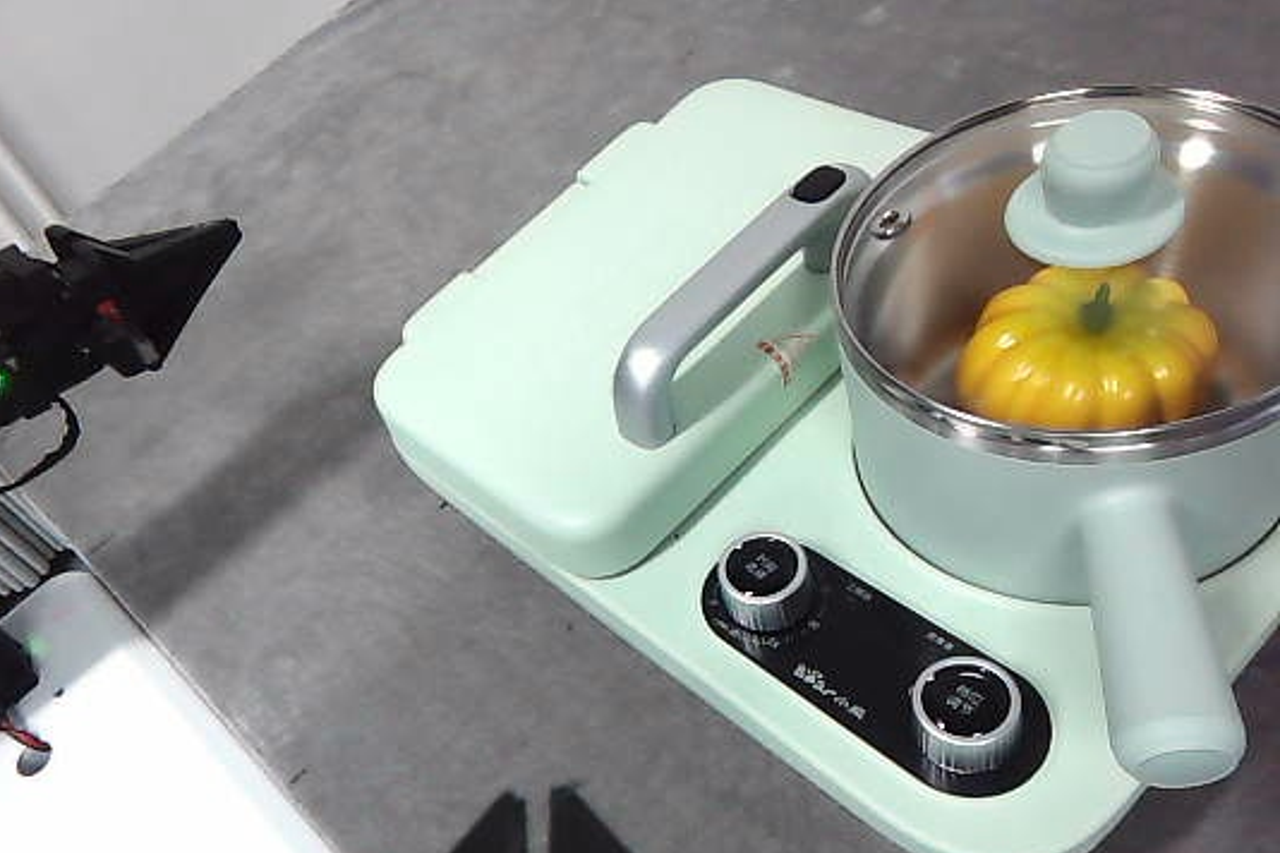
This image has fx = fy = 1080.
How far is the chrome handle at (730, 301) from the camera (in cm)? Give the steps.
Real size ≈ 13.4 cm
Edge pixels: (619, 421), (854, 168)
Size in pixels = √((854 − 619)² + (421 − 168)²) = 345 px
Depth = focal length × real size ÷ size in pixels = 1080 × 13.4 ÷ 345 = 41.9 cm
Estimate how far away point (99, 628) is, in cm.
58.7
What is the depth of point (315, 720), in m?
0.51
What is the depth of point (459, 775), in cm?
47.3
